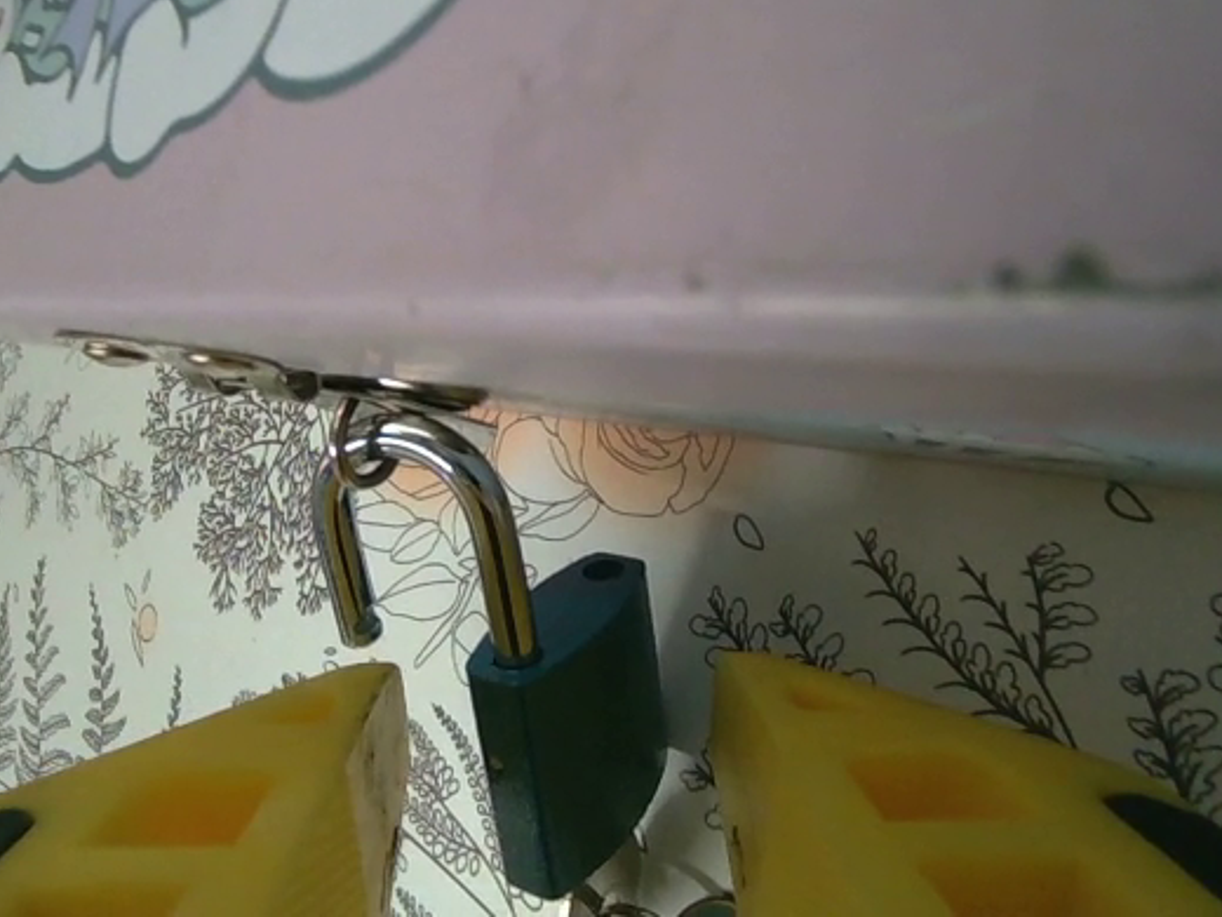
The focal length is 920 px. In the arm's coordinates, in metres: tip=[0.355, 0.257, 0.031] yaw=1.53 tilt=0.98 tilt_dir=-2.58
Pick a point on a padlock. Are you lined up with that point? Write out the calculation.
Padlock: at (581, 779)
Where the gripper would land if lowered vertically: (563, 701)
Error right in the image ≈ 0.001 m
Error up in the image ≈ -0.007 m
Image right, in the arm's axes = (cos(yaw), sin(yaw)) = (cos(1.53), sin(1.53)) = (0.041, 0.999)
Image up, in the arm's axes = (-sin(yaw), cos(yaw)) = (-0.999, 0.041)
Move = error right × image right + error up × image up = 0.001 × (0.041, 0.999) + (-0.007) × (-0.999, 0.041) = (0.007, 0.001) m
Target = tip + move = (0.355, 0.257) + (0.007, 0.001) = (0.362, 0.258) m
Distance to move = √(0.007² + 0.001²) = 0.007 m
Lined up (within 0.02 m)? 0.007 < 0.02, so yes
